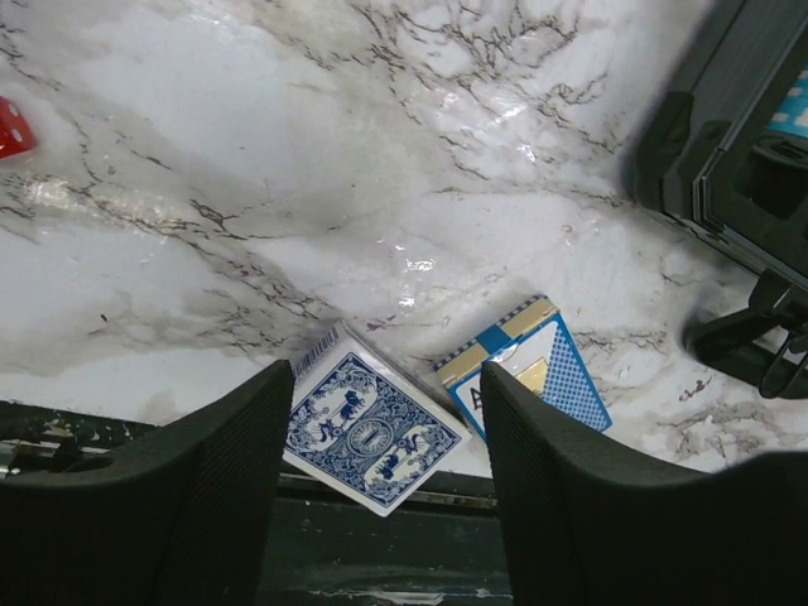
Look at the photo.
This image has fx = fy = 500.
The red die @ (15, 144) lies ahead of the gripper tips, along the gripper axis, by 60 mm.
To center on the red die @ (15, 144), the arm must translate left.
